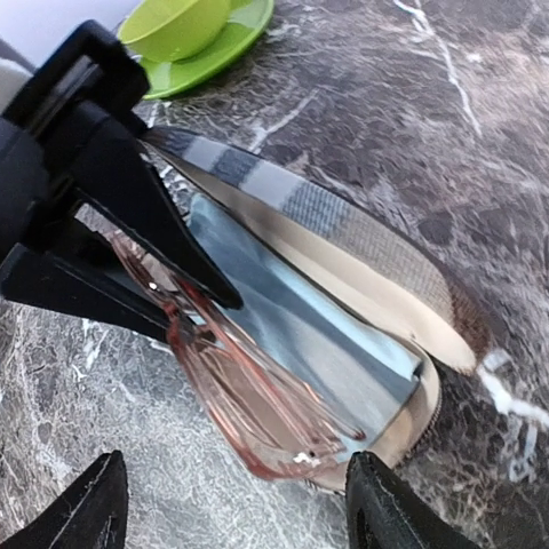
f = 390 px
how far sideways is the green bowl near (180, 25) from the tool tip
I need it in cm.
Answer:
Left by 4.5 centimetres.
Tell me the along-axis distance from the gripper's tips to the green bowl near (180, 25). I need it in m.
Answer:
Around 0.263 metres.
